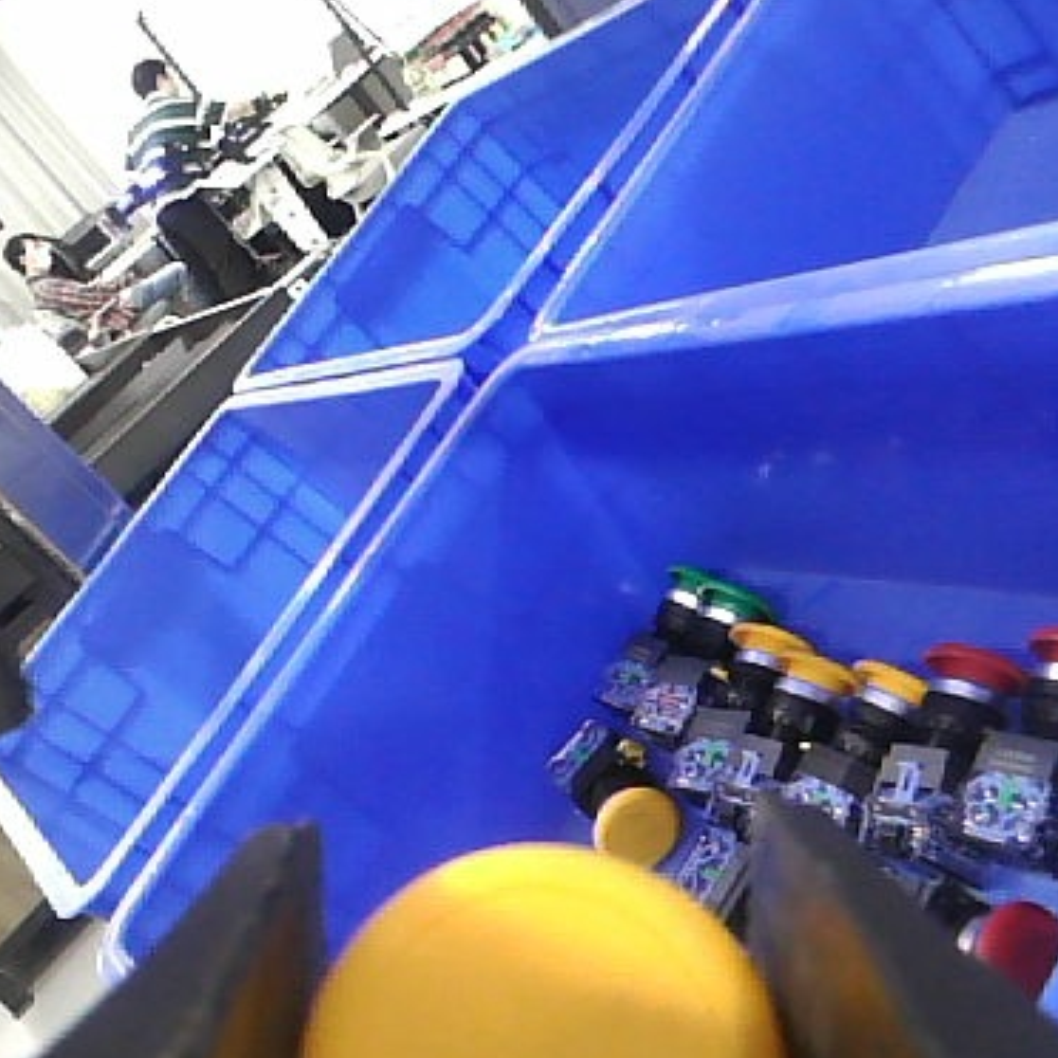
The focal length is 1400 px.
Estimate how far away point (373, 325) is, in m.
1.12
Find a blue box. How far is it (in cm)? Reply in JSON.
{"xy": [277, 496], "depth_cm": 106.1}
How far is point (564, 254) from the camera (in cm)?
72.6
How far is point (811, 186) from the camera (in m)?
0.73
